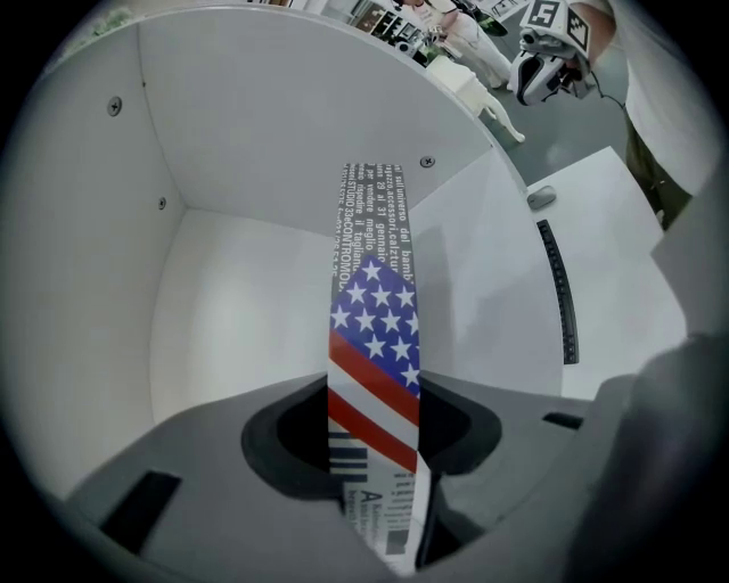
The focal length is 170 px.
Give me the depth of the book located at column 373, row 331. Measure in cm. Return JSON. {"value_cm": 8.2}
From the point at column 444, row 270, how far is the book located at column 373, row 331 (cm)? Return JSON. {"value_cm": 11.3}
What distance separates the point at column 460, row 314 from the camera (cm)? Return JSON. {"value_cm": 13.9}
